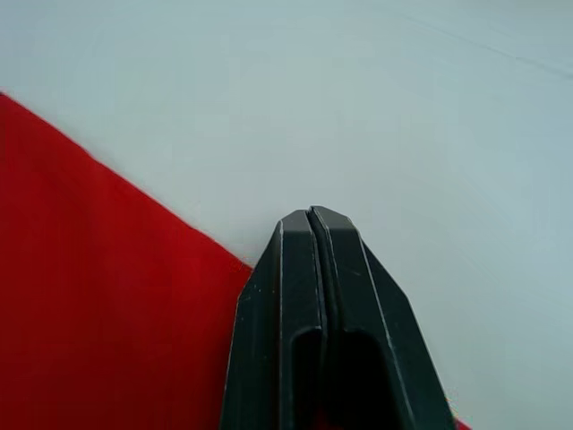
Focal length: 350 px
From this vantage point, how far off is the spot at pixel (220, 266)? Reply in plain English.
Estimated at 9.8 cm.
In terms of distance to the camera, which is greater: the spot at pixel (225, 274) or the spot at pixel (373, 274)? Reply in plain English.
The spot at pixel (225, 274), I'd say.
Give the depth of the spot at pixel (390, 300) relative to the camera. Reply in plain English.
The camera is 6.1 cm from the spot at pixel (390, 300).
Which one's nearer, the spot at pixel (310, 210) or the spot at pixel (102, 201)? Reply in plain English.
It looks like the spot at pixel (310, 210) is nearer.
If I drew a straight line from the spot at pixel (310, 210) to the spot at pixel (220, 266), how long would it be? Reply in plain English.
Straight line: 3.0 cm.
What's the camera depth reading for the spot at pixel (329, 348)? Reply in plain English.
That's 5.8 cm.
